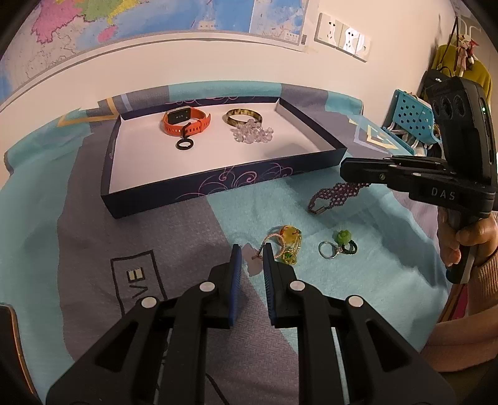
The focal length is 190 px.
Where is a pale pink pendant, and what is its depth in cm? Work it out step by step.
Pixel: (254, 263)
Endpoints: (246, 243), (258, 274)
Size in pixels = √((258 - 246)² + (274 - 243)²) = 33 px
Real size ≈ 2.7 cm
Depth = focal length · real size / size in pixels = 190 · 2.7 / 33 = 15.5 cm
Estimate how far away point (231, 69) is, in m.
0.330
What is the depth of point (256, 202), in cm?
18.9
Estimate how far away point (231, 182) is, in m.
0.187
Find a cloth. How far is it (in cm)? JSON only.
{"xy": [156, 224], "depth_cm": 15.3}
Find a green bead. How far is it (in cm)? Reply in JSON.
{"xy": [344, 237], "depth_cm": 16.6}
